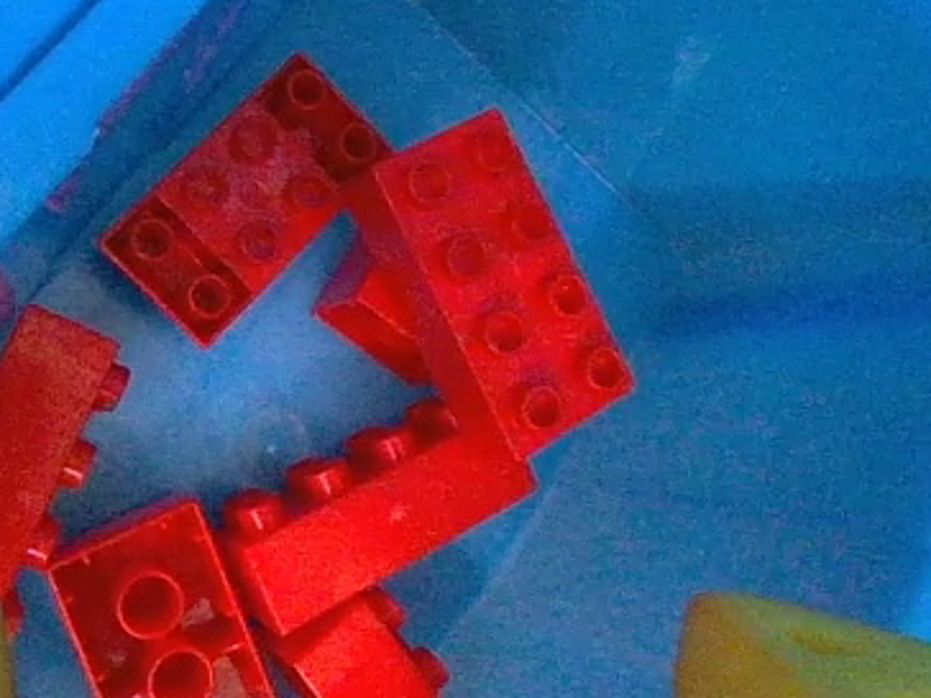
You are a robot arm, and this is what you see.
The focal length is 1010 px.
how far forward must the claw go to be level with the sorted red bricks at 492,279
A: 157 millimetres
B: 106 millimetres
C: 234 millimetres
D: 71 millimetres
B
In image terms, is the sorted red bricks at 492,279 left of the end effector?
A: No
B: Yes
A
